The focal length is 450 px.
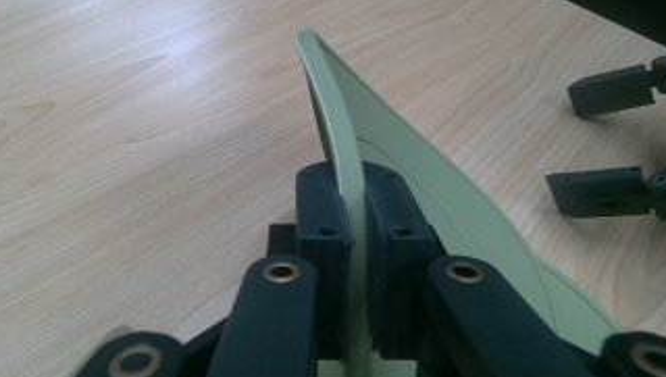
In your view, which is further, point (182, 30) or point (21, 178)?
point (182, 30)

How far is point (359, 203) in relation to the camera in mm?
96

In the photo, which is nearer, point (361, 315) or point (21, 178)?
point (361, 315)

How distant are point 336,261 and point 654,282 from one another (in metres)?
0.215

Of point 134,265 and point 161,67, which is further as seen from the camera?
point 161,67

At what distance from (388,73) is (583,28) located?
0.190 m

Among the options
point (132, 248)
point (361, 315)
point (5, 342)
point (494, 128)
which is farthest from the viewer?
point (494, 128)

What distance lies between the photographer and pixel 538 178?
0.259 m

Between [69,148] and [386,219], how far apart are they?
0.194 metres

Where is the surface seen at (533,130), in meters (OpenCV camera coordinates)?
(0.122, -0.036, 0.284)

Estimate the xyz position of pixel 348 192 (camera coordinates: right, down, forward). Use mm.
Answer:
(3, 1, 97)

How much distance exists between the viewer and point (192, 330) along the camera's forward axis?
6.82 inches

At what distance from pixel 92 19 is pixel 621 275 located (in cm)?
33.7

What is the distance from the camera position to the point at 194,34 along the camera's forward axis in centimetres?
28.7

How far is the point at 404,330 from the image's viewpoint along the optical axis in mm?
83

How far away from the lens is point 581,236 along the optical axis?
23.8cm

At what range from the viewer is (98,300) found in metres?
0.173

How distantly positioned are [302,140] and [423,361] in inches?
7.01

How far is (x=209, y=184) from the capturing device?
217mm

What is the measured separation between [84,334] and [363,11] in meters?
0.281

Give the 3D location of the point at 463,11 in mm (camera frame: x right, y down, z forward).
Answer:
(102, -140, 359)

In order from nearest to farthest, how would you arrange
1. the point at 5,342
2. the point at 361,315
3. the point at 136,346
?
the point at 136,346
the point at 361,315
the point at 5,342

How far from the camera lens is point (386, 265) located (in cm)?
8.0
